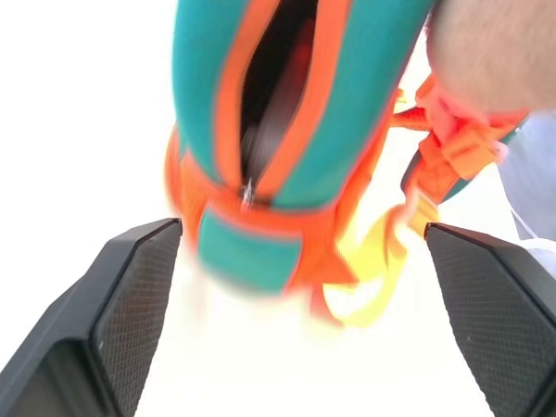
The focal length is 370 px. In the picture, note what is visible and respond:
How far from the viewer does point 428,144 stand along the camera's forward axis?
0.700 ft

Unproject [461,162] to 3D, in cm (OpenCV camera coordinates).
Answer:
(10.3, -2.6, 20.3)

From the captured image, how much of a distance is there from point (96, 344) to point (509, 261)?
0.077 m

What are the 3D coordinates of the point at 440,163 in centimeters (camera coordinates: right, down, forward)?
(9.5, -2.6, 21.3)

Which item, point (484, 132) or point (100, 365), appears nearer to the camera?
point (100, 365)

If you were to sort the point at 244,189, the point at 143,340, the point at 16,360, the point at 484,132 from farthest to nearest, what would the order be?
1. the point at 484,132
2. the point at 244,189
3. the point at 143,340
4. the point at 16,360

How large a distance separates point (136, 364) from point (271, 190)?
55 millimetres

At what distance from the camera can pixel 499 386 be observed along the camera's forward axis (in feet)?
0.230

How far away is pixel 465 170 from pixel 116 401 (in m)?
0.203

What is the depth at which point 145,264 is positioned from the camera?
0.251 feet

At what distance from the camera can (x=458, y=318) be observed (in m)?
0.088

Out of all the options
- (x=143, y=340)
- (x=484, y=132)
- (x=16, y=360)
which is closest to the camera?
(x=16, y=360)

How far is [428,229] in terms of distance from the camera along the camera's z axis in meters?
0.107

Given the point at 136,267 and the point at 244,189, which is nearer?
the point at 136,267

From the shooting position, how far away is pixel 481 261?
0.079 m

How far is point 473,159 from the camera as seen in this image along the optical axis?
0.201 metres

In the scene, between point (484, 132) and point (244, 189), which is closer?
point (244, 189)

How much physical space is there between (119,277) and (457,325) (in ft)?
0.256

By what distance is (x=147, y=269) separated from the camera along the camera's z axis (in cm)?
7.8

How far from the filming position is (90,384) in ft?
0.198

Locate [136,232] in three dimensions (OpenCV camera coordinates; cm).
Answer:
(-3.4, 0.6, 8.7)
